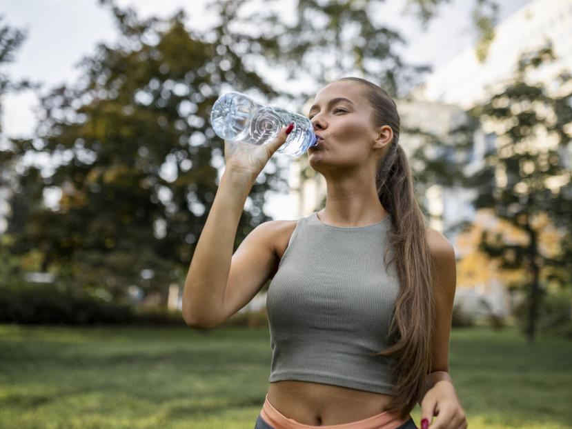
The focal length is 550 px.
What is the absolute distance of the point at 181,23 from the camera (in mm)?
18513

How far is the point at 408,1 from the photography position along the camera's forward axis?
12.8 meters

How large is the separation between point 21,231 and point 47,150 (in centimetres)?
575

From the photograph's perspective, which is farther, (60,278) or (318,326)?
(60,278)

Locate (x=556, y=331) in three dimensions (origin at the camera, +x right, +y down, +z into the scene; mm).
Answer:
(12158, 5257, 24578)

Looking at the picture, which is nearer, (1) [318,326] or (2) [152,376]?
(1) [318,326]

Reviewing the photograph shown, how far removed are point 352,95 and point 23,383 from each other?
7564 millimetres

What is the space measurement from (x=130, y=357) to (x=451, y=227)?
1275 cm

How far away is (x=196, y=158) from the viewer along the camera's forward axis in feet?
62.4

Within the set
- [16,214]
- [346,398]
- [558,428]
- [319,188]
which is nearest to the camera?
[346,398]

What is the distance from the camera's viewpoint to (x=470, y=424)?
6.28m

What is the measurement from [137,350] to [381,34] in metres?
11.8

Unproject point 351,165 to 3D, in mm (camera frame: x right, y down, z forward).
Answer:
(246, -183, 2052)

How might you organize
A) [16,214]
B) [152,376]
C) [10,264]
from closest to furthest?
[152,376], [10,264], [16,214]

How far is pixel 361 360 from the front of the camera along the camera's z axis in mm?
1734

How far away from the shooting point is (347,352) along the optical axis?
5.69ft

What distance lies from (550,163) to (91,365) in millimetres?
14766

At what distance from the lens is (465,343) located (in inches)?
731

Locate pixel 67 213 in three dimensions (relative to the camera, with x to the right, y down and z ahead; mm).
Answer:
(-8171, -39, 20396)

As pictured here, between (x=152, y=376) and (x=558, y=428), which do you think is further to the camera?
(x=152, y=376)

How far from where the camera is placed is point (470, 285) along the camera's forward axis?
3894 centimetres

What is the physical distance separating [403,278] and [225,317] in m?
0.60

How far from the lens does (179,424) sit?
573 centimetres
